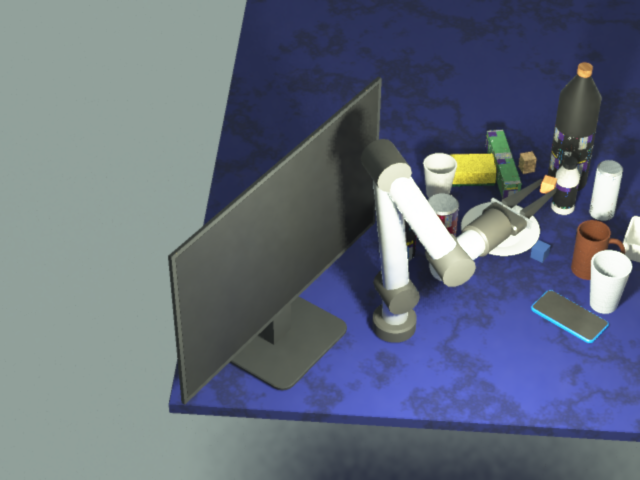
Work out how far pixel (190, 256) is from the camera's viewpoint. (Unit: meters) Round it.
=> Maybe 2.4 meters.
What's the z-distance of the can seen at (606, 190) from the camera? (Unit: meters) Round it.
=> 3.1 meters.
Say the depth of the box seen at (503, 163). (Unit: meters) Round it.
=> Depth: 3.2 meters.
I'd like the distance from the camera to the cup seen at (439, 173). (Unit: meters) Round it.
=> Estimated at 3.2 meters.
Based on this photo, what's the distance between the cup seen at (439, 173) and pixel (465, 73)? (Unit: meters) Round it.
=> Roughly 0.4 meters in a straight line.
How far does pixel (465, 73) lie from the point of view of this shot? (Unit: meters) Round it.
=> The camera is 3.5 meters from pixel (465, 73).
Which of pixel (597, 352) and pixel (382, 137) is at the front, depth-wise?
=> The nearer one is pixel (597, 352).
